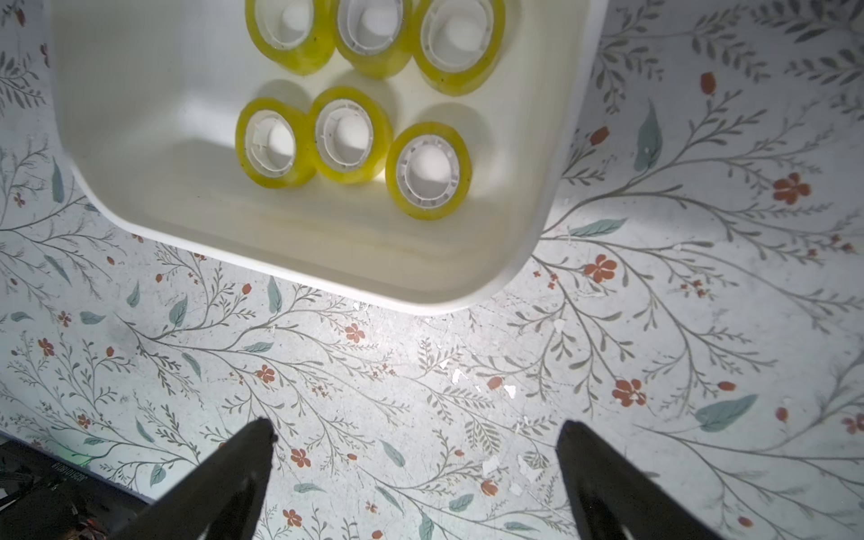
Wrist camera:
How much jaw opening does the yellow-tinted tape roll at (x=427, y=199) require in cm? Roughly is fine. Around 5 centimeters.
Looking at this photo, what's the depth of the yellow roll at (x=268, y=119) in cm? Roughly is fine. Around 19 centimeters.
